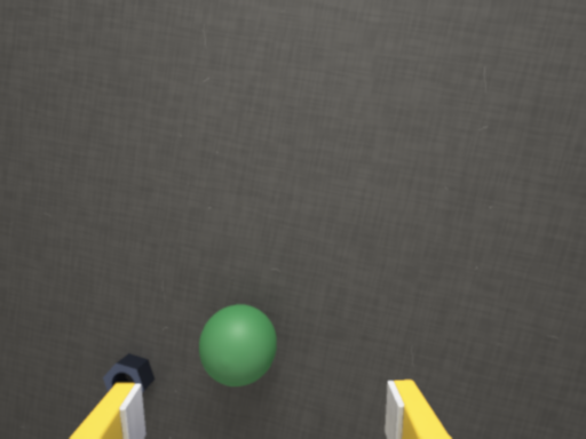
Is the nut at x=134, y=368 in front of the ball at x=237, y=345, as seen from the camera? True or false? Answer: False
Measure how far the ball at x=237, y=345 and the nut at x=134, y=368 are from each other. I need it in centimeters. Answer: 13.6 centimeters
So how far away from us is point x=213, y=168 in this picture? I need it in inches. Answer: 12.6 inches
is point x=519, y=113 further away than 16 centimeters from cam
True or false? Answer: True
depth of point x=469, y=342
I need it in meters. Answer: 0.301 meters
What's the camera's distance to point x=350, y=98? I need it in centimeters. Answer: 29.7 centimeters
